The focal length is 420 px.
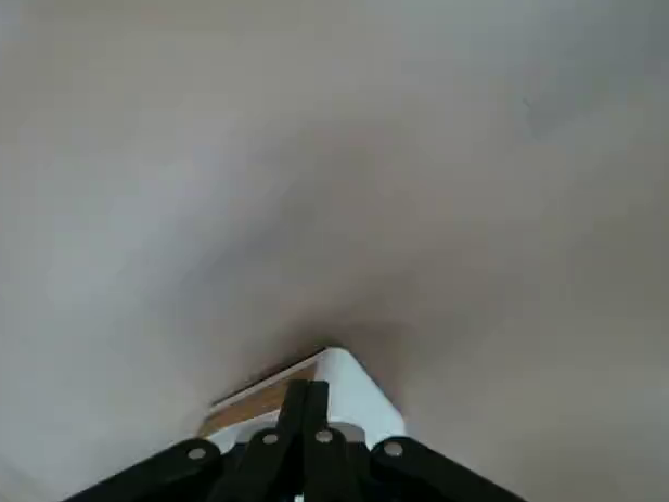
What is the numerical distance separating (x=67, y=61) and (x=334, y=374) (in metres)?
0.35

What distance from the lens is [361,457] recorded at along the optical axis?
111mm

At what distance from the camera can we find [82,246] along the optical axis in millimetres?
415

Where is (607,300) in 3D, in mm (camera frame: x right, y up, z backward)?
(241, -44, -368)

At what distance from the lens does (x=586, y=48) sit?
0.955 ft

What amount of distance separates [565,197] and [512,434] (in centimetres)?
26.2

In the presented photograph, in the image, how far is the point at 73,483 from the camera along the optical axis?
1.910 feet

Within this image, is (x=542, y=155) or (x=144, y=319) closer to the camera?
(x=542, y=155)

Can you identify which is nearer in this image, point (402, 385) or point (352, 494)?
point (352, 494)

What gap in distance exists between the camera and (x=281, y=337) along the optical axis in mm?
432

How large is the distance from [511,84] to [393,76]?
0.284ft

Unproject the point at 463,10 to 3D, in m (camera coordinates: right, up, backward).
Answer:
(0.090, 0.168, -0.291)

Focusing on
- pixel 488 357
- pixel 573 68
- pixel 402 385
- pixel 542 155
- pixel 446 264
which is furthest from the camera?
pixel 402 385

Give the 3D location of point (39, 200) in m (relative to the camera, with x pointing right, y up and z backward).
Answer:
(-0.283, 0.049, -0.399)

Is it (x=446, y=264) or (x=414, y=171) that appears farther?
(x=446, y=264)

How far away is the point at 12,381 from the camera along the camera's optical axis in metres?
0.51

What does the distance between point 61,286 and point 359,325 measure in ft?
1.04

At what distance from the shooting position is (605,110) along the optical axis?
30.6 cm

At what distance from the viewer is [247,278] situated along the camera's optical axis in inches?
16.01

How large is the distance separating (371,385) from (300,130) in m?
0.26

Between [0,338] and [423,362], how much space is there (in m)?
0.48

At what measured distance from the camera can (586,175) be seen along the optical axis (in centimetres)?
32.6

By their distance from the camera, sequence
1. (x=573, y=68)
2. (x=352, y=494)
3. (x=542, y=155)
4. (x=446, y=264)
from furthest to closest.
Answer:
(x=446, y=264) → (x=542, y=155) → (x=573, y=68) → (x=352, y=494)
